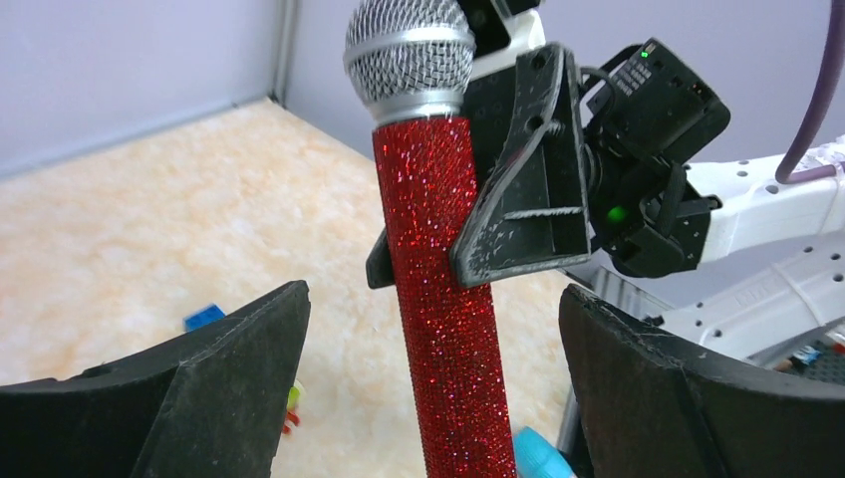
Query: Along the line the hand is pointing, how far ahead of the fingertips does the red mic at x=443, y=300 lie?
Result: Roughly 0.7 centimetres
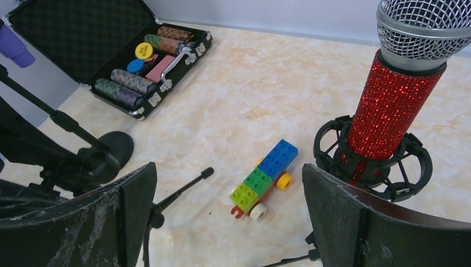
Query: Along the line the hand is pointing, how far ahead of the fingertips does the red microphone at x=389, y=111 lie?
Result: Roughly 3.6 centimetres
